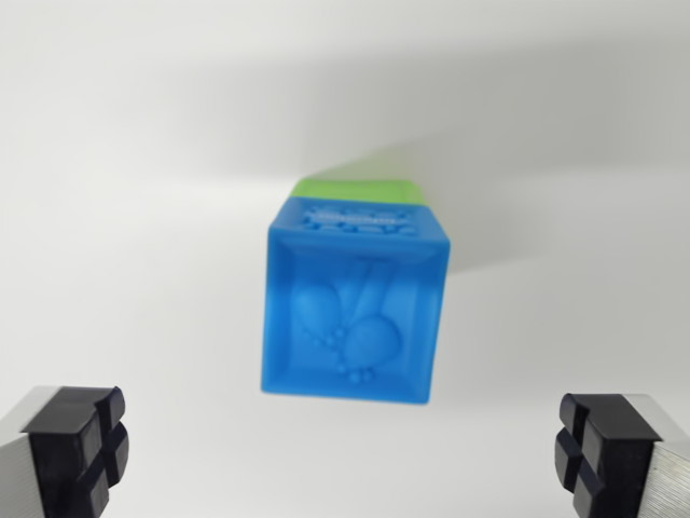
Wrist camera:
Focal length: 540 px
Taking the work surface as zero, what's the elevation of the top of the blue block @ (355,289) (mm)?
106 mm
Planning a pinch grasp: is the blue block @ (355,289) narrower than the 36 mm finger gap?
Nope
